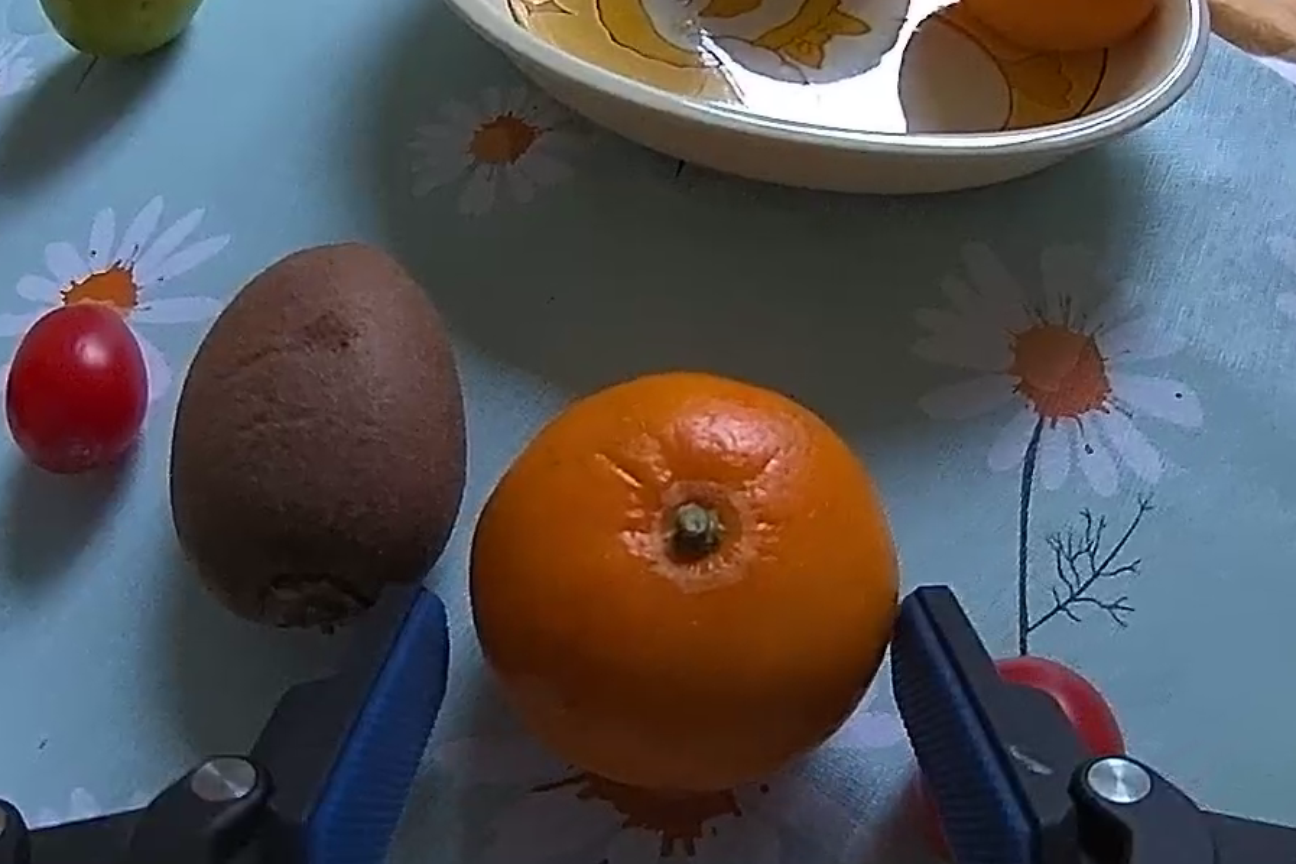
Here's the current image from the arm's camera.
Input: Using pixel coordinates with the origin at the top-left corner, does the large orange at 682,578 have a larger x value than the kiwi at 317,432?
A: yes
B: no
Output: A
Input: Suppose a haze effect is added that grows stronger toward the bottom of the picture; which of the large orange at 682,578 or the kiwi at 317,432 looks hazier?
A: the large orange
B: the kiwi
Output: A
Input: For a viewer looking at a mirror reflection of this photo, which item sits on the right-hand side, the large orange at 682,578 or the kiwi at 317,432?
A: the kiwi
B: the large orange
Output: A
